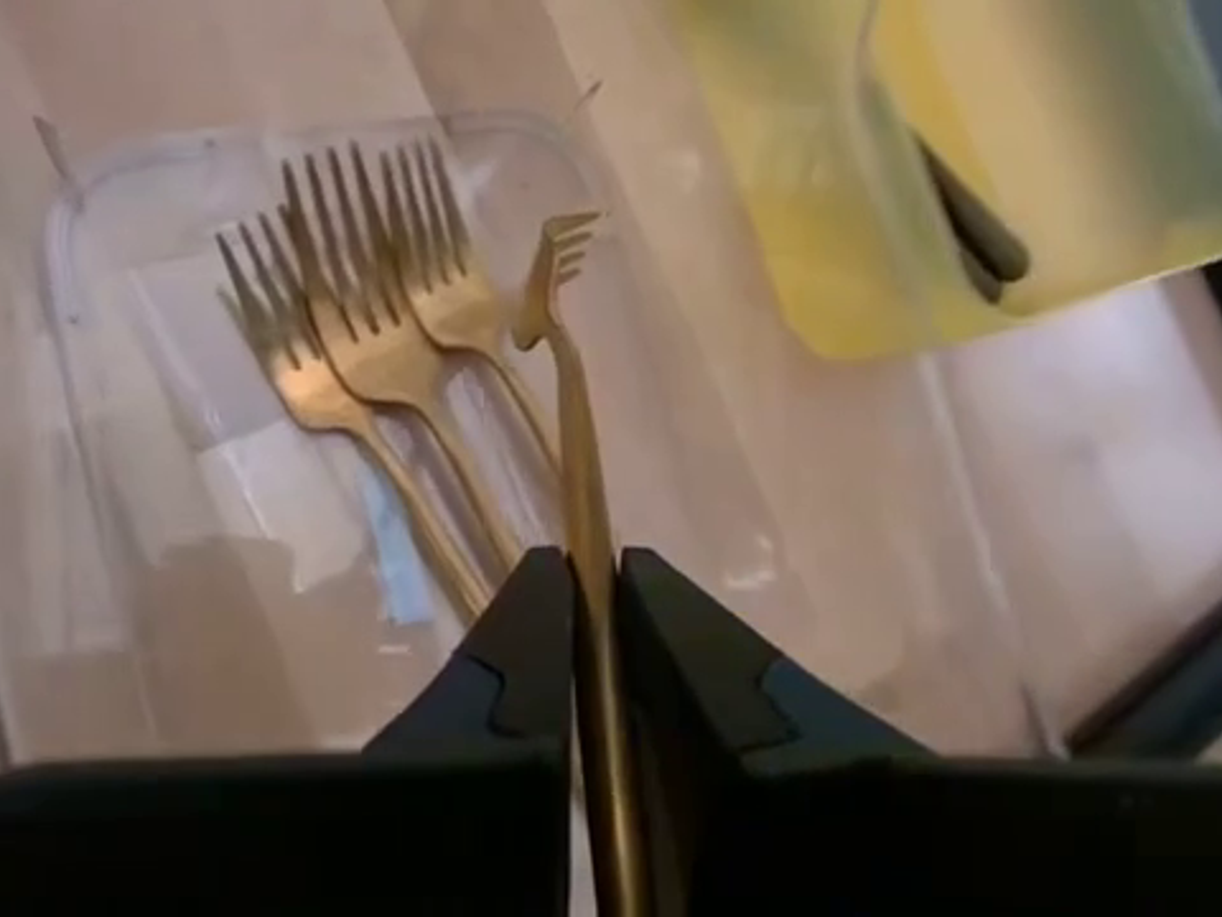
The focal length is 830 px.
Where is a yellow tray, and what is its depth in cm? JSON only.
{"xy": [1052, 90], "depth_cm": 27.7}
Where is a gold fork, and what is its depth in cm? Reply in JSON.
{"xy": [380, 347], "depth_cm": 20.4}
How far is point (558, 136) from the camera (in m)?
0.236
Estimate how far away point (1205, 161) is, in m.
0.241
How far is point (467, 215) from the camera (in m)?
0.223
